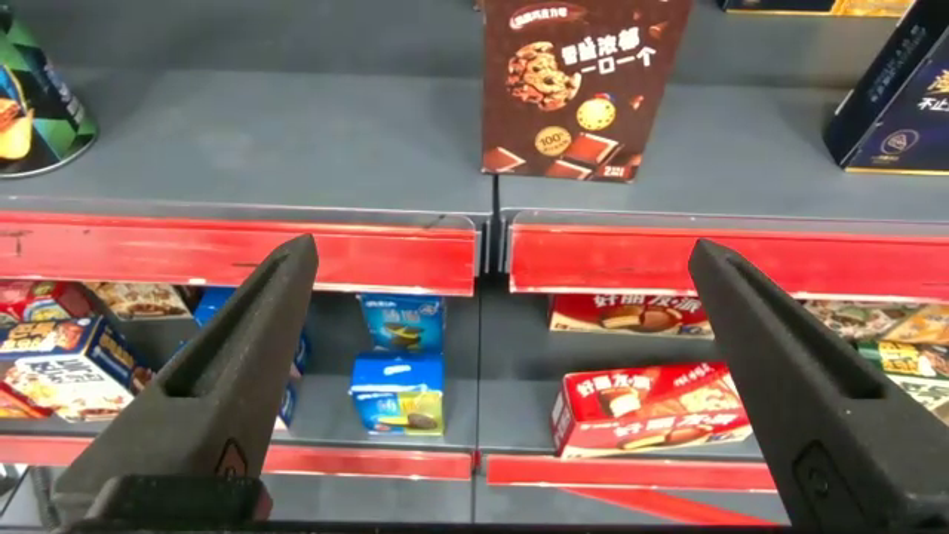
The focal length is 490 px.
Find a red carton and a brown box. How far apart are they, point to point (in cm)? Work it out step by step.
Red carton: pixel (660, 407), depth ≈ 50.2 cm
Brown box: pixel (582, 52), depth ≈ 24.1 cm
Gap in the image plane ≈ 28.9 cm
Depth gap = 50.2 - 24.1 = 26.1 cm
Straight-line distance = sqrt(gap in the image plane^2 + depth gap^2) = sqrt(28.9^2 + 26.1^2) = 38.9 cm
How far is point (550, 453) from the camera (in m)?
0.574
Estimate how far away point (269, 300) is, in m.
0.097
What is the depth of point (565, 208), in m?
0.282
